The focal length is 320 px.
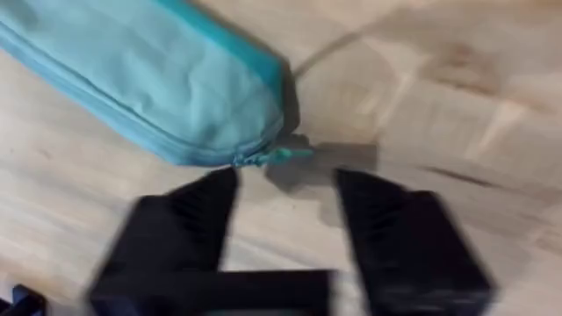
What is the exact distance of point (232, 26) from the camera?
0.800 ft

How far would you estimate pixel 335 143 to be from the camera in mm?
251

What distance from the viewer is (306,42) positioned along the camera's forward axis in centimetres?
23.3

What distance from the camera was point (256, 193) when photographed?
0.928 ft

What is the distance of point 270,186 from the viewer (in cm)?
27.7

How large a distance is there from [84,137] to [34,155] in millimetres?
75

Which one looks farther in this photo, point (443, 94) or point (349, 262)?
point (349, 262)

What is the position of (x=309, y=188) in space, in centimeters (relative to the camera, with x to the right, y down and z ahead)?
(2.1, 2.9, 26.8)

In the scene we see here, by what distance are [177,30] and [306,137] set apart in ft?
0.391

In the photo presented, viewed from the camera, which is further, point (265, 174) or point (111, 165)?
point (111, 165)

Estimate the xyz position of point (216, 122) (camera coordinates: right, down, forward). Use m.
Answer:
(-0.041, -0.019, 0.194)

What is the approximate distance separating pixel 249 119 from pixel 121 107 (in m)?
0.074

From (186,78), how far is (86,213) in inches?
9.50

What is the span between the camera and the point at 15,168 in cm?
35.1

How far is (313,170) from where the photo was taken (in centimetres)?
26.3

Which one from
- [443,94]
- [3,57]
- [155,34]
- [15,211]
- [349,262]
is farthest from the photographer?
[15,211]

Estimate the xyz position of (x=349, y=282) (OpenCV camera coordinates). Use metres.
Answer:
(0.057, 0.115, 0.285)

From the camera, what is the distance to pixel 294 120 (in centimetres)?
25.4

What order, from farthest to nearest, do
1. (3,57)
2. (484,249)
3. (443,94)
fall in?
1. (3,57)
2. (484,249)
3. (443,94)

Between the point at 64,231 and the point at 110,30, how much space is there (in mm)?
276

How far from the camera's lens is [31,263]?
39.1 cm

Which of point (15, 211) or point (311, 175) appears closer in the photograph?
point (311, 175)

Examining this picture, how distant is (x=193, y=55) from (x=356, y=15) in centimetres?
11.3
